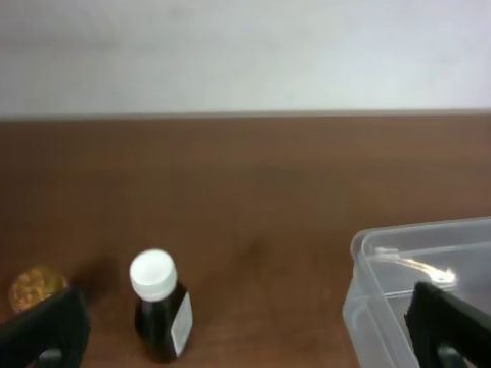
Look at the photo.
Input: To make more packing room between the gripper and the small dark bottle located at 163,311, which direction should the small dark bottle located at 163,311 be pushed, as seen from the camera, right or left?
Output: left
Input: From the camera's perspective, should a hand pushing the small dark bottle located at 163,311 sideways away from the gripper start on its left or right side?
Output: right
